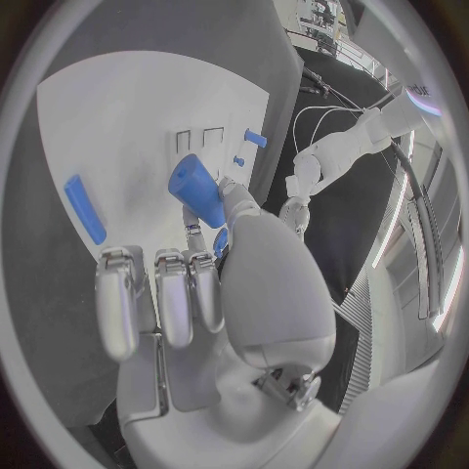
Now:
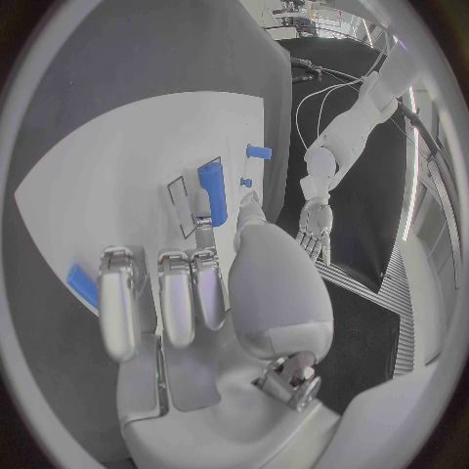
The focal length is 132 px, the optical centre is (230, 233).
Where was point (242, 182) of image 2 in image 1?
[236, 160]
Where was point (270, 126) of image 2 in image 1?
[269, 120]
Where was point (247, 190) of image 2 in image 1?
[238, 169]
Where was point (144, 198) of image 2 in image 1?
[153, 139]
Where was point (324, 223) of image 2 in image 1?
[301, 222]
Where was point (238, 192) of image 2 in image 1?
[230, 167]
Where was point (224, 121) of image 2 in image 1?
[231, 100]
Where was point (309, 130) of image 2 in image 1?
[303, 137]
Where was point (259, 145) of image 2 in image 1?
[257, 132]
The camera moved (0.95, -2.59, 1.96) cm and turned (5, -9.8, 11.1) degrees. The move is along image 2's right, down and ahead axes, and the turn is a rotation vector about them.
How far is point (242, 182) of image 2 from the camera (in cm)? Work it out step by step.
Same point in image 1: (236, 160)
Lens distortion: too large to triangulate
Estimated depth ~ 23.4 cm
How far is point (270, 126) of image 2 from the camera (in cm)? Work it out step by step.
Same point in image 1: (269, 120)
Lens distortion: too large to triangulate
Estimated depth ~ 32.1 cm
